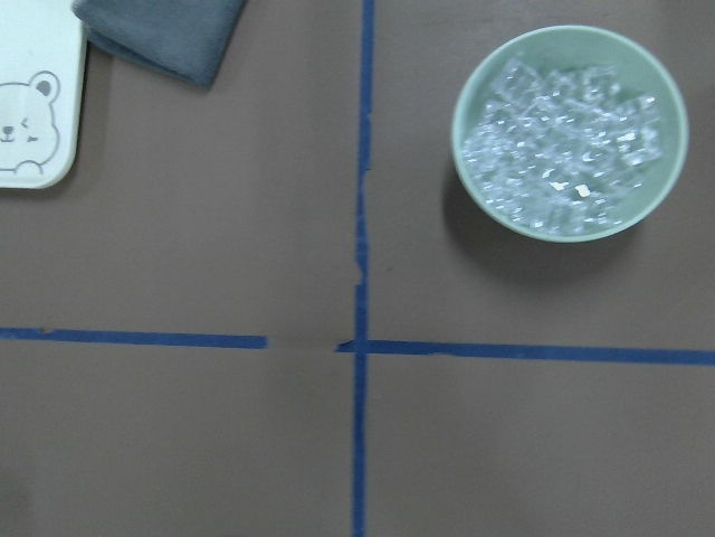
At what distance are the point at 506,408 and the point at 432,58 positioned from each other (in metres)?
0.262

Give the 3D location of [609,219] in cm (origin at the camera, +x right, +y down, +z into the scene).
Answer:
(15.4, -2.9, 31.8)

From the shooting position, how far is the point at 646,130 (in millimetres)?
324

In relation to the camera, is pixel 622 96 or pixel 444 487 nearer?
pixel 622 96

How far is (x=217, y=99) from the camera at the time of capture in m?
0.417

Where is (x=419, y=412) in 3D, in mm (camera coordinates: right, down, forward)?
(44, 104, 372)

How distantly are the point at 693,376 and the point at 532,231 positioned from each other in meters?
0.152

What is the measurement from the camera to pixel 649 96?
322 millimetres

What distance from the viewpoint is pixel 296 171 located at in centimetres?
40.1

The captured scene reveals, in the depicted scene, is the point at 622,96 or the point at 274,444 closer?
the point at 622,96

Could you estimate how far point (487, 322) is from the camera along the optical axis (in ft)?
1.209

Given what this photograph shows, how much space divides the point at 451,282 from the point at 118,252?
268 millimetres

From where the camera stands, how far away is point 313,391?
1.265 feet

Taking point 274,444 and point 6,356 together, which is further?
point 6,356

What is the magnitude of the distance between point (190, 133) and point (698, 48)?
0.381 metres

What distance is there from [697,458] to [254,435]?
307 mm

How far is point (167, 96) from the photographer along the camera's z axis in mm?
425

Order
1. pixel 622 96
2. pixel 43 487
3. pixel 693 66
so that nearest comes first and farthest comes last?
pixel 622 96 < pixel 693 66 < pixel 43 487

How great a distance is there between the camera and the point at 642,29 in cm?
36.6

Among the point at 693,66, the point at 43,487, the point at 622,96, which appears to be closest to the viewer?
the point at 622,96

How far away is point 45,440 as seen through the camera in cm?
41.9

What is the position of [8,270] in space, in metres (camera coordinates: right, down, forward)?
(-0.297, 0.003, 0.437)

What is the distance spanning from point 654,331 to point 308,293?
243 mm
